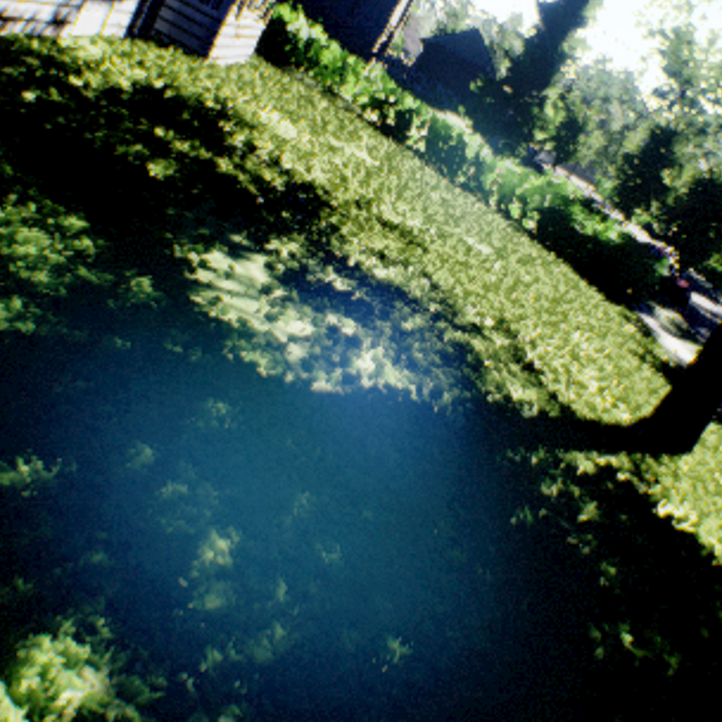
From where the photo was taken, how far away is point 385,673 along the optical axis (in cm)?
379

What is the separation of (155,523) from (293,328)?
3093 mm

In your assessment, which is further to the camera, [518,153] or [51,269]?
[518,153]

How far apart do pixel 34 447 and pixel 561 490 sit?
4729 millimetres

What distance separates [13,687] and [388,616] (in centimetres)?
188

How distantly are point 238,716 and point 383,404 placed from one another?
3.29m

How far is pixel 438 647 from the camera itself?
13.4 feet

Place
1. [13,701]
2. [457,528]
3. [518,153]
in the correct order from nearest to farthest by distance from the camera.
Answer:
[13,701] < [457,528] < [518,153]

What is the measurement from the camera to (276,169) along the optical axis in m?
10.6

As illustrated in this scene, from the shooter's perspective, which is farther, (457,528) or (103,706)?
(457,528)

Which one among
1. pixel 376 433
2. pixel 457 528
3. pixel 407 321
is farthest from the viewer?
pixel 407 321

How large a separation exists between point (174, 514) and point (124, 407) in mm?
791

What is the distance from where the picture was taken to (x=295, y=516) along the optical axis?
4.41 m

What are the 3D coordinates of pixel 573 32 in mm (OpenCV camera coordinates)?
(13595, -20948, 44941)

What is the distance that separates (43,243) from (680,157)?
3277 centimetres

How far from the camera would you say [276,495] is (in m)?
4.36

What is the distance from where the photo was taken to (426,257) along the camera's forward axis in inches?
464

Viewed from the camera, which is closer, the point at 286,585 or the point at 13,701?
the point at 13,701

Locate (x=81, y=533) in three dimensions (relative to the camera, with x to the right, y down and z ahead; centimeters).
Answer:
(-113, 68, 338)

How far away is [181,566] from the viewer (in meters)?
3.59

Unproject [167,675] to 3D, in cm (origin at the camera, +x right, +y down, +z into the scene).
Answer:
(-70, 114, 311)

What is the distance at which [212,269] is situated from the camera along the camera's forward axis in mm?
6591

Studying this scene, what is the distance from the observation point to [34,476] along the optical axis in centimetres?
354
